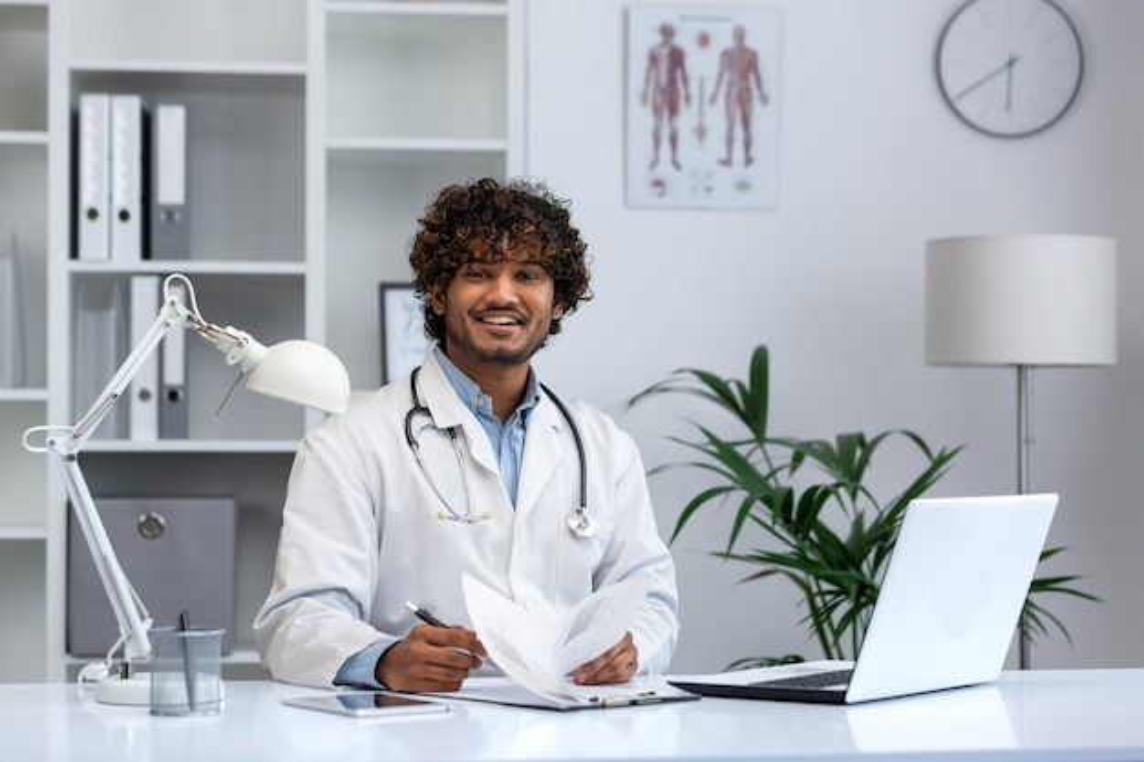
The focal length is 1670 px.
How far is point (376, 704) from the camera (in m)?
1.811
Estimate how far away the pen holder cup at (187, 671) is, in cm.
179.2
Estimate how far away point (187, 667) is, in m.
1.786
